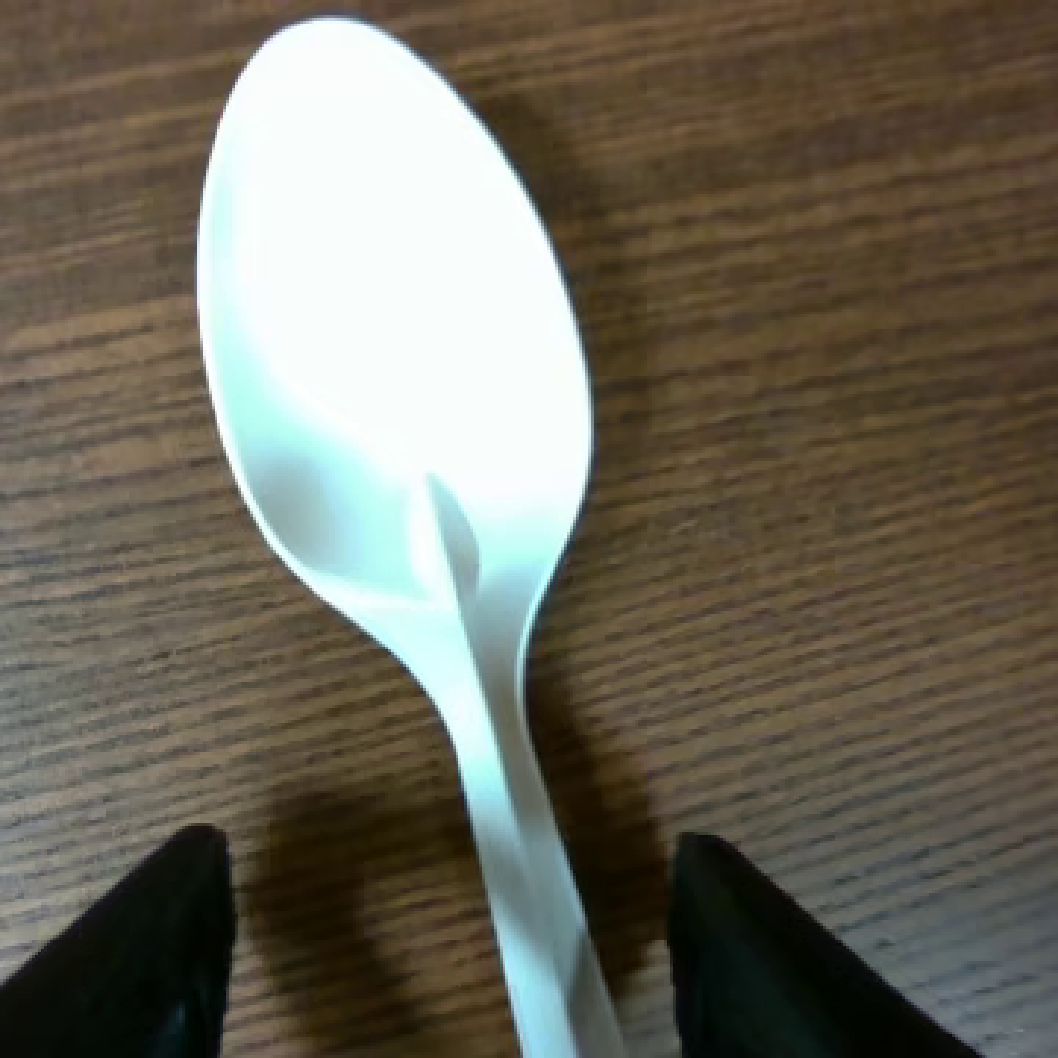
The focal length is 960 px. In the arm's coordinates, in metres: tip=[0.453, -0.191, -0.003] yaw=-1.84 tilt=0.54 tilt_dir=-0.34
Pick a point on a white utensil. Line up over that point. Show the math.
White utensil: pixel (395, 371)
Spot straight below the gripper: (444, 854)
Offset right in the picture ≈ -0.007 m
Offset up in the picture ≈ 0.051 m
Picture right, in the arm's axes = (cos(yaw), sin(yaw)) = (cos(-1.84), sin(-1.84)) = (-0.266, -0.964)
Picture up, in the arm's axes = (-sin(yaw), cos(yaw)) = (0.964, -0.266)
Move = offset right * picture right + offset up * picture up = -0.007 * (-0.266, -0.964) + 0.051 * (0.964, -0.266) = (0.051, -0.007) m
New position = tip + move = (0.453, -0.191) + (0.051, -0.007) = (0.504, -0.198) m
Length of the move = sqrt(0.051^2 + (-0.007)^2) = 0.051 m
Already lined up (within 0.02 m)? 0.051 >= 0.02, so no
